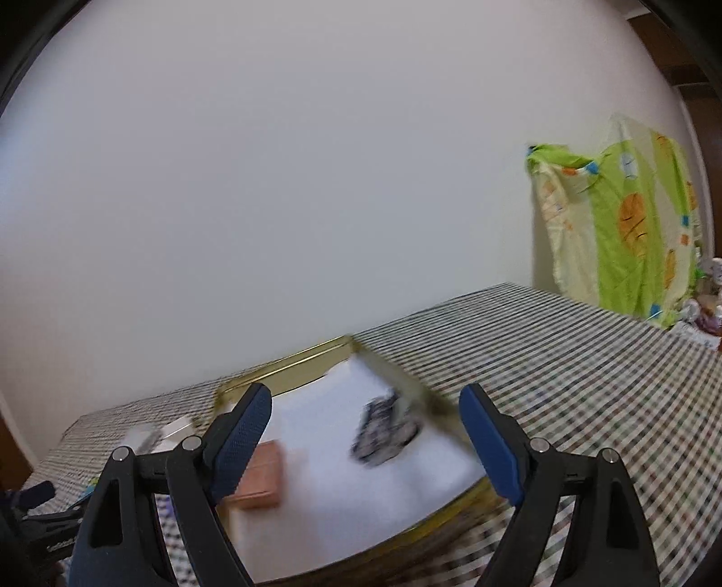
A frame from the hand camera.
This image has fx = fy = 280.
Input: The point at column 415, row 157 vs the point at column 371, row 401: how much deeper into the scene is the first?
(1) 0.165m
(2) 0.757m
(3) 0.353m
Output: (1)
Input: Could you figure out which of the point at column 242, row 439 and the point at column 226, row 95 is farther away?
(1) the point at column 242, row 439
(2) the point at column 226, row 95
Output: (2)
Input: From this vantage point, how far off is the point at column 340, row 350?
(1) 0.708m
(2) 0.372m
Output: (2)
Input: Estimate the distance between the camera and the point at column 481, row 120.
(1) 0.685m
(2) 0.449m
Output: (2)
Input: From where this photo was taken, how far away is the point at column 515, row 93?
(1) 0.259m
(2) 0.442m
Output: (2)
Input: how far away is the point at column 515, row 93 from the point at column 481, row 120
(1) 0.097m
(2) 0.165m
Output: (2)
